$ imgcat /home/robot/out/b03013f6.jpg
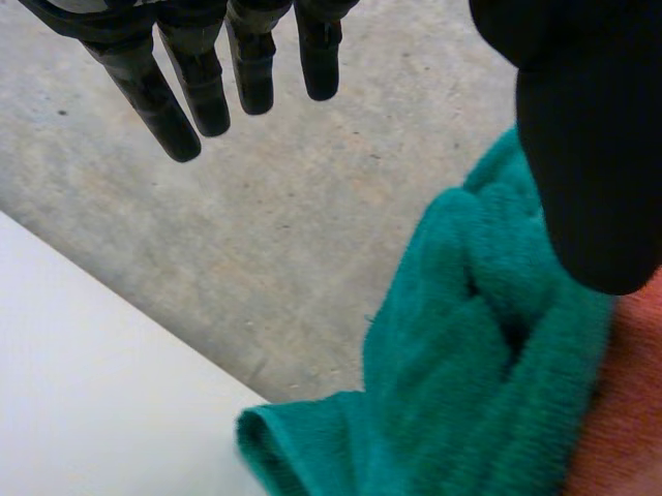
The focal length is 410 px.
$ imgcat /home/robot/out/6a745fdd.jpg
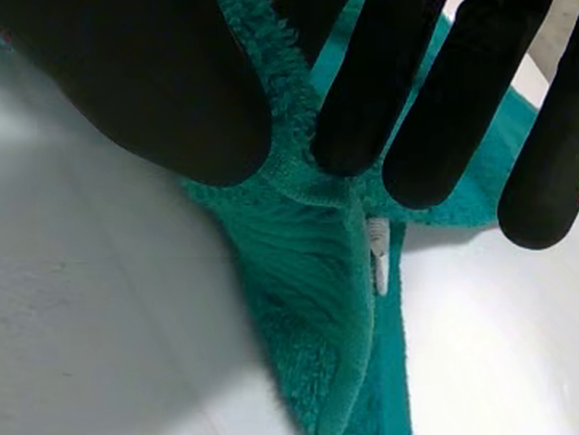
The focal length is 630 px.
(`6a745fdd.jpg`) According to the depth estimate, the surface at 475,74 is 12cm from the camera.
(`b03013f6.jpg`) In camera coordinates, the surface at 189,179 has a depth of 45cm.
